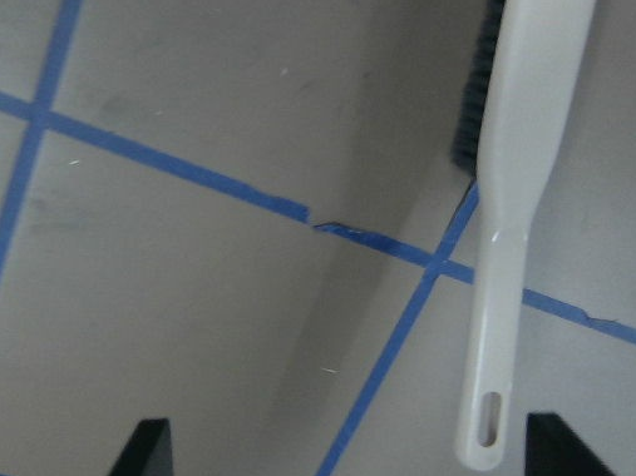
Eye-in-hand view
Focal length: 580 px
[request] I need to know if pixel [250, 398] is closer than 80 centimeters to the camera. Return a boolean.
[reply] True
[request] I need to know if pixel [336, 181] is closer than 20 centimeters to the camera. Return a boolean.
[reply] False
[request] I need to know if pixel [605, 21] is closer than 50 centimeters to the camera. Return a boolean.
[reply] True
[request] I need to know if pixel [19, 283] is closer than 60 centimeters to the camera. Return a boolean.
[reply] True
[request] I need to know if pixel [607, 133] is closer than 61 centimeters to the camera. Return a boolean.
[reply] True
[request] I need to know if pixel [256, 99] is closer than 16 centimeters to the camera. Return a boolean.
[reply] False
